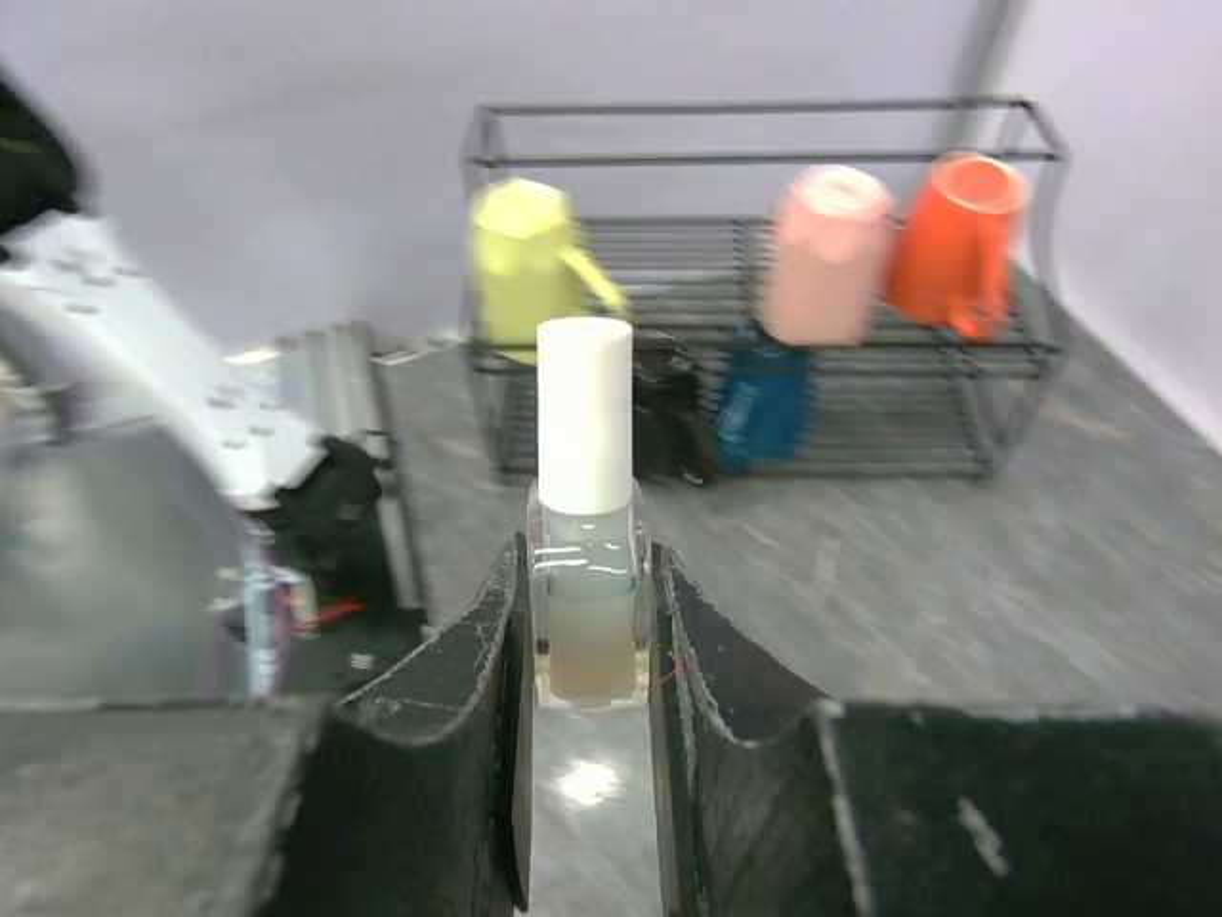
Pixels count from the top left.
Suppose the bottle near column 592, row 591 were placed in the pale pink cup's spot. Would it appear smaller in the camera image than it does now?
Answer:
yes
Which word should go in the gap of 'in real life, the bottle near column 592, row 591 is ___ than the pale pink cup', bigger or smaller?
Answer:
smaller
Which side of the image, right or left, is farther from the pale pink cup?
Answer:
left
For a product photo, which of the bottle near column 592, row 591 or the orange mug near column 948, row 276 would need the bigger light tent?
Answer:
the orange mug
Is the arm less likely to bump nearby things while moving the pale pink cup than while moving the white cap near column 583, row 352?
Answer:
no
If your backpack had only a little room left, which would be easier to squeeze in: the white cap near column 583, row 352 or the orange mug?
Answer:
the white cap
